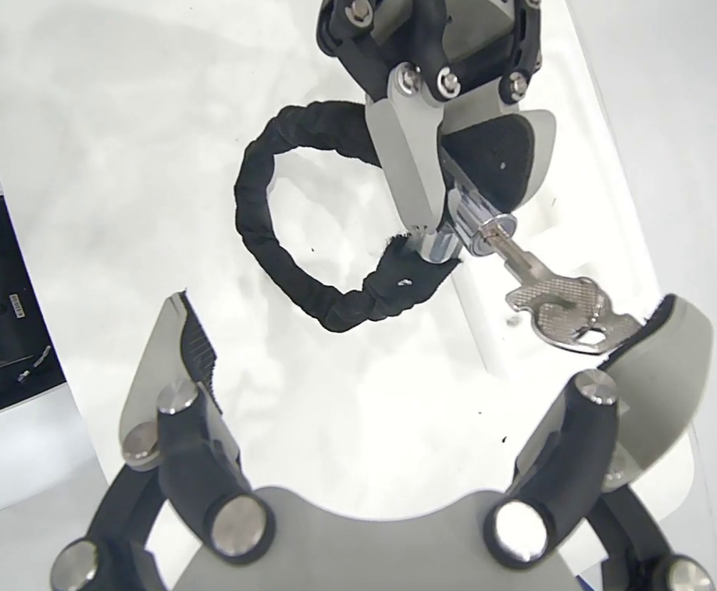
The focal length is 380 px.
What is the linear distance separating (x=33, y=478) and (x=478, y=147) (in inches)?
30.36

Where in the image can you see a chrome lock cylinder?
[479,229]

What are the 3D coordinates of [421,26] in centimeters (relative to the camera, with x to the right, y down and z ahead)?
(1.8, -8.1, 10.4)

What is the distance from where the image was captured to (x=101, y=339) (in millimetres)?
340

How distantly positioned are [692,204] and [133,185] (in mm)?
1554

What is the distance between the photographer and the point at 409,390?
383 mm

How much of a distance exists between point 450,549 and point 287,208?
33.3cm

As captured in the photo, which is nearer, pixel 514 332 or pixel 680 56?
pixel 514 332

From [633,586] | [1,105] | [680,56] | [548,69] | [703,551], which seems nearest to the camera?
[633,586]

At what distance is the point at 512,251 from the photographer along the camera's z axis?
0.118 m

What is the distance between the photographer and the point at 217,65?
33.6 cm

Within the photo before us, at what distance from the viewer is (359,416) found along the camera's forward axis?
37.7 cm

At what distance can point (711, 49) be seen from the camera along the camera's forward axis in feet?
3.612

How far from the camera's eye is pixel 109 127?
32.8 centimetres

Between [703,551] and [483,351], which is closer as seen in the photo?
[483,351]

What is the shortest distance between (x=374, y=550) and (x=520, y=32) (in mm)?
155

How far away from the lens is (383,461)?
38.3cm

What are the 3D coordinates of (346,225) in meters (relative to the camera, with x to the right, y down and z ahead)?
(-0.014, -0.068, 0.364)
